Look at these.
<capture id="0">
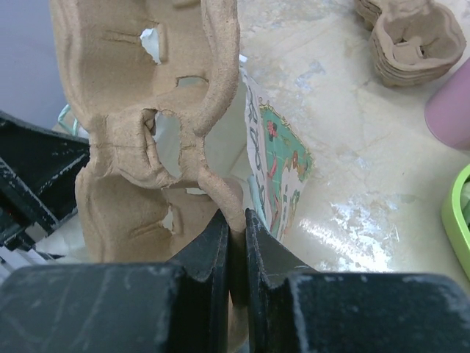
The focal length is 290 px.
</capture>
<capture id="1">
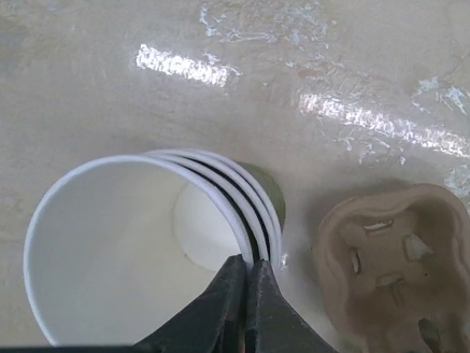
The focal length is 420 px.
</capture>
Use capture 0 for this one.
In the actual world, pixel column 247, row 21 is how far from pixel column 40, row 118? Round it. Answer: 16 inches
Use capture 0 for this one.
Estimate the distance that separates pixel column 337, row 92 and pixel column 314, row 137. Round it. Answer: 3 inches
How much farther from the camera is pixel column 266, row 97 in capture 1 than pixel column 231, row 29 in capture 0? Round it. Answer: 8 inches
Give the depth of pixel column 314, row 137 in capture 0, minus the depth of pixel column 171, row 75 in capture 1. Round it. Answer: 6 inches
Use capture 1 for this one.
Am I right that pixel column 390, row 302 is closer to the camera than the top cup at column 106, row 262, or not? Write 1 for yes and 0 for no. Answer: 0
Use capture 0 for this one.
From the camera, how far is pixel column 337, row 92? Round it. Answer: 18 inches
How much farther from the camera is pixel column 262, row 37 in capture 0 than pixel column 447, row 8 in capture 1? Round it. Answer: 9 inches
